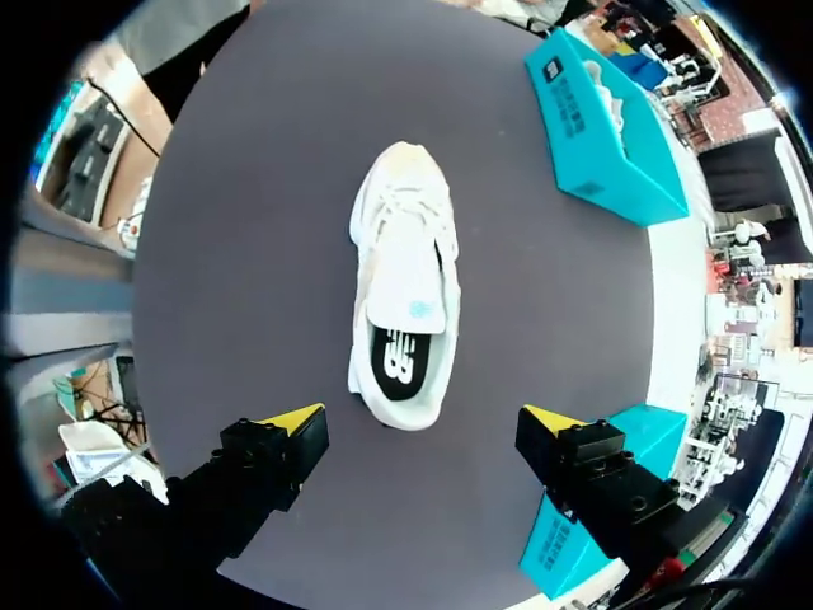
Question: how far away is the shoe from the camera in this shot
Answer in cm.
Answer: 21 cm

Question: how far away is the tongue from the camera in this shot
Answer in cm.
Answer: 20 cm

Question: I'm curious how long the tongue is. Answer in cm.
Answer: 9 cm

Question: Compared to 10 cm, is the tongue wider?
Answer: nope

